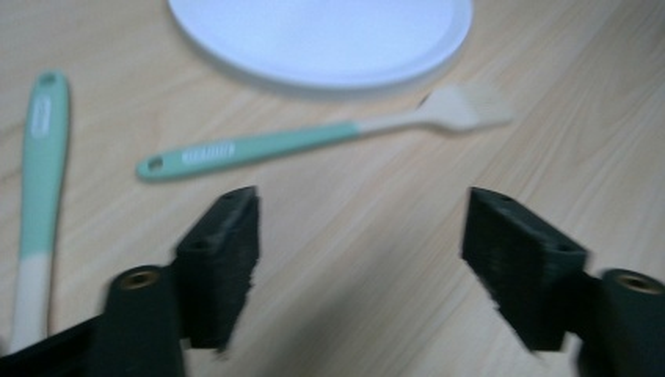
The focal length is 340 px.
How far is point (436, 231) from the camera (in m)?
0.16
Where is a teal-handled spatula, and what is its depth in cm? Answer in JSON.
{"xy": [39, 181], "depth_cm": 14.7}
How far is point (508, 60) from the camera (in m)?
0.23
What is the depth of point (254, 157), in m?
0.17
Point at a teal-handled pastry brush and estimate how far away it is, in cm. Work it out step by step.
Pixel: (314, 140)
Edges: (146, 159), (502, 101)
Apparent span = √((502 − 146)² + (159 − 101)²) = 361 px
Actual span ≈ 20.0 cm
Depth = focal length × actual span ÷ apparent span = 340 × 20.0 ÷ 361 = 18.8 cm
